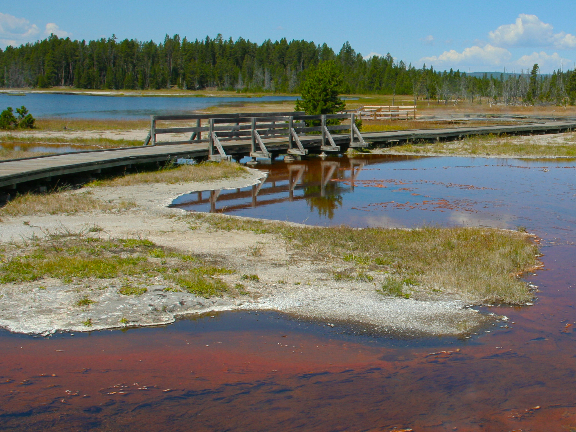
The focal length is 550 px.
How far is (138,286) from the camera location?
22.5 ft

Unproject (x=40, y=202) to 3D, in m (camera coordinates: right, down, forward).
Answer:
(-5.28, -0.30, 11.93)

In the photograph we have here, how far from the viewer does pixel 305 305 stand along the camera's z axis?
652 cm

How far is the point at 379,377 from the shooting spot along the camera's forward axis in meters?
5.02

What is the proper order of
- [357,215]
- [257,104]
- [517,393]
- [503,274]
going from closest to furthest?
[517,393] < [503,274] < [357,215] < [257,104]

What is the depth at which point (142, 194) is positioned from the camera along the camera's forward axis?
13.6 meters

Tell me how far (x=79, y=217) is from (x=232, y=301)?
5452mm

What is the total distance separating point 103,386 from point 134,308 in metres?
1.54

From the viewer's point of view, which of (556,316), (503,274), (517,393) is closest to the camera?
(517,393)

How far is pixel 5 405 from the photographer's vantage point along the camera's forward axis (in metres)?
4.53

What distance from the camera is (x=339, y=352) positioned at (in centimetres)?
548

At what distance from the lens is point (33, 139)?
27883 millimetres

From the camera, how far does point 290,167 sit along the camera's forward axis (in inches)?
801

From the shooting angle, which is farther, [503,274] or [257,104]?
[257,104]

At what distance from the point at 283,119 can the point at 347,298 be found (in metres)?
17.7

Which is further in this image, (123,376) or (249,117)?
(249,117)

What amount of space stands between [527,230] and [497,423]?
7.02m

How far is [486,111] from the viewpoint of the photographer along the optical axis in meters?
69.2

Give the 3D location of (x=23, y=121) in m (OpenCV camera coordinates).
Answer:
(-15.46, -5.54, 32.78)

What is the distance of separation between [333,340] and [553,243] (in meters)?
5.78

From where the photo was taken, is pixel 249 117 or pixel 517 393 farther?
pixel 249 117

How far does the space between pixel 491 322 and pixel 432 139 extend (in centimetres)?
2361

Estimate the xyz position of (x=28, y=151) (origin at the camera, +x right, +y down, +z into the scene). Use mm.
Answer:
(-11025, -2754, 23797)
